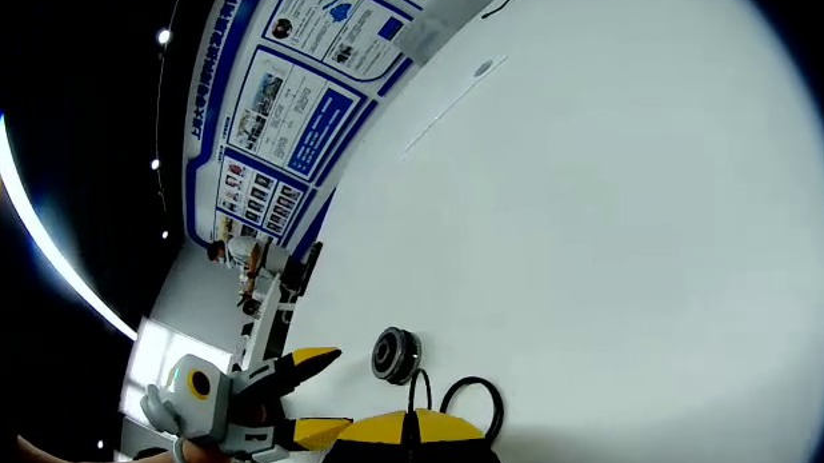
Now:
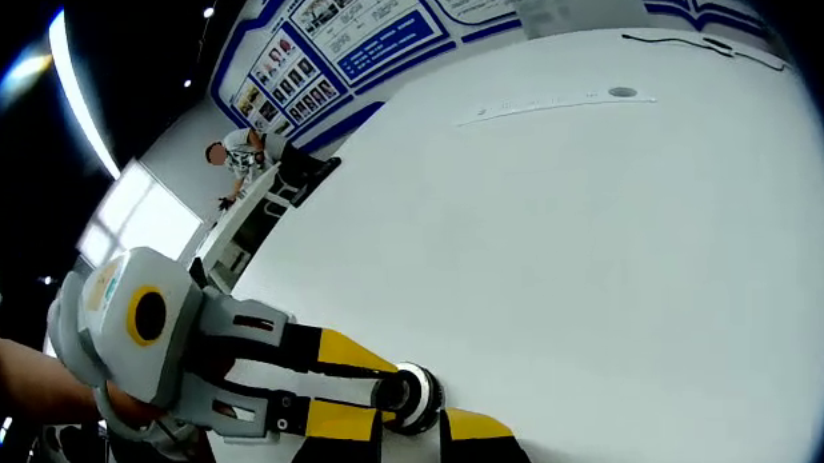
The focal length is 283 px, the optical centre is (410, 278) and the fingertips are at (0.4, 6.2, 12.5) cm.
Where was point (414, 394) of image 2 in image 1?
[391, 344]
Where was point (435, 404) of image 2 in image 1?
[409, 345]
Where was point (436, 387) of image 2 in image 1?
[410, 338]
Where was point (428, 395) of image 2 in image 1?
[400, 339]
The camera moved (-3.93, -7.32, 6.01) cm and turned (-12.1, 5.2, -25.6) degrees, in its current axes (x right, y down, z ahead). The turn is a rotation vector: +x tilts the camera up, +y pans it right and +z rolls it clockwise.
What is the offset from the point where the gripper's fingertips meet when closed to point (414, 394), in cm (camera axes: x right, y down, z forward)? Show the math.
Match in image 1: (391, 344)
Lens distortion: small
Without the rotation = (391, 344) rotated by (12.1, -5.2, 25.6) degrees = (353, 265)
Parallax in y = 265 − 394 = -129 px
Pixels from centre = 265 − 278 = -13 px
Depth = (focal length × move down − pixels from centre × move ahead) ÷ parallax = (283 × (-7.32) − (-13) × 6.01) ÷ (-129) = (-2071.56 − (-78.13)) ÷ (-129) = -1993.43 ÷ (-129) = 15.5 cm
Right of the camera ≈ 0.2 cm
Down from the camera ≈ 6.7 cm
From the fingertips = (right, down, depth) − fingertips = (0.2, 6.7, 15.5) − (0.4, 6.2, 12.5) = (-0.2, 0.5, 3.0) cm
Between the fingers? no
